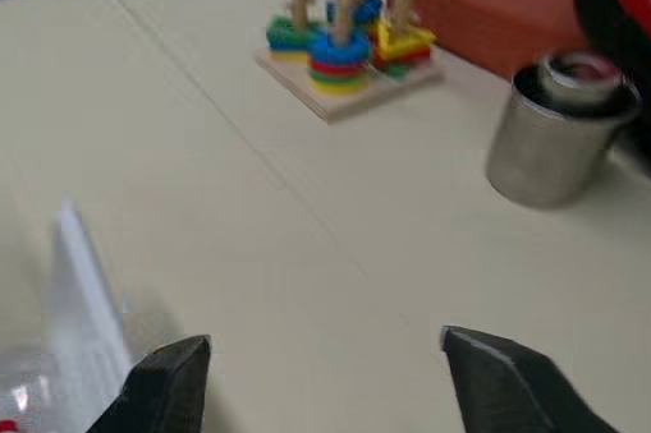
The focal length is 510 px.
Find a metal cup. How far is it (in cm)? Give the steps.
Position in the image: (555, 132)
Opposite edges: (509, 95), (600, 161)
Size in pixels = sqrt((600 - 509)^2 + (161 - 95)^2) = 112 px
Real size: about 7.1 cm
Depth = focal length * real size / size in pixels = 510 * 7.1 / 112 = 32.3 cm
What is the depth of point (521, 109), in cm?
32.3
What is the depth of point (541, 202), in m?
0.347
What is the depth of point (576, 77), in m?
0.310
